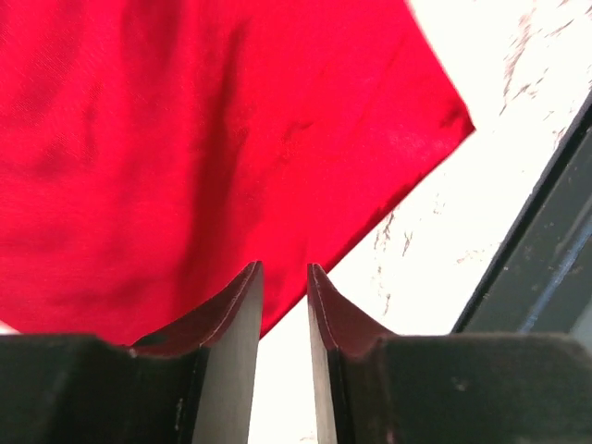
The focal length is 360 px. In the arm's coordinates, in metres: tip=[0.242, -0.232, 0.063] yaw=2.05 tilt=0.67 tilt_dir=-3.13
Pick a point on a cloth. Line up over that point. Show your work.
Cloth: at (188, 141)
Going straight down, the gripper lands at: (256, 237)
Offset right in the picture ≈ -0.031 m
Offset up in the picture ≈ 0.051 m
Picture right, in the arm's axes = (cos(yaw), sin(yaw)) = (cos(2.05), sin(2.05)) = (-0.461, 0.887)
Picture up, in the arm's axes = (-sin(yaw), cos(yaw)) = (-0.887, -0.461)
Move = offset right · picture right + offset up · picture up = -0.031 · (-0.461, 0.887) + 0.051 · (-0.887, -0.461) = (-0.031, -0.051) m
Target = tip + move = (0.242, -0.232) + (-0.031, -0.051) = (0.211, -0.283) m
Length of the move = √((-0.031)² + (-0.051)²) = 0.060 m
Lined up to begin with (within 0.02 m)? 0.060 ≥ 0.02, so no
